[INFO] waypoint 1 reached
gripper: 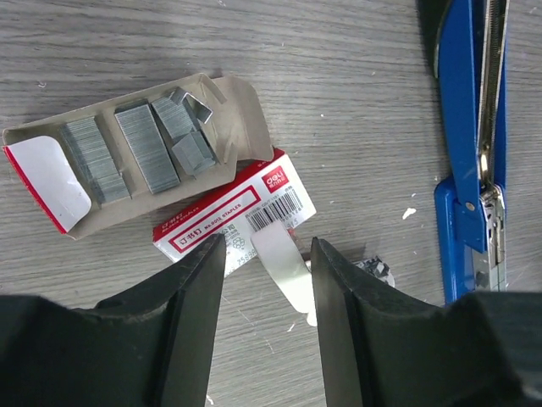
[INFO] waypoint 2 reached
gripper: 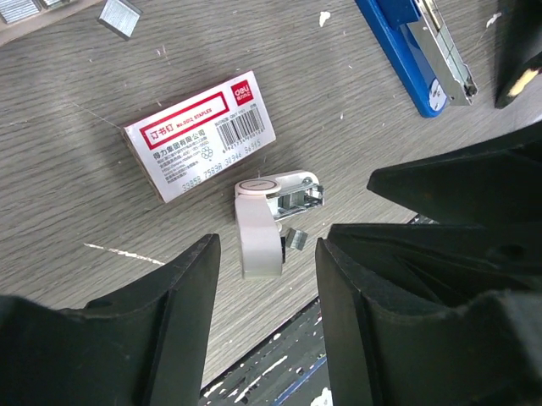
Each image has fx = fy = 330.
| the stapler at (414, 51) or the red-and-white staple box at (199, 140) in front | the red-and-white staple box |
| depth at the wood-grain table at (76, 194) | 5.7 in |
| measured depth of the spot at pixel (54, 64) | 5.1 in |
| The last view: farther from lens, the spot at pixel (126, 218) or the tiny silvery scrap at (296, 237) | the tiny silvery scrap at (296, 237) |
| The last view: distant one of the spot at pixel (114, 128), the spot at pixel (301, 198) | the spot at pixel (301, 198) |
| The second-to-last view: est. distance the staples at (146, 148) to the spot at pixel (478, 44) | 5.9 in |
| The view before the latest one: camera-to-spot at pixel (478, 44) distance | 5.7 in |
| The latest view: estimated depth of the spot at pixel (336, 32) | 8.3 in |
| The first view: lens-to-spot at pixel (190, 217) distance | 5.5 in |
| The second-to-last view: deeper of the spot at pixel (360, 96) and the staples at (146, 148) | the spot at pixel (360, 96) |
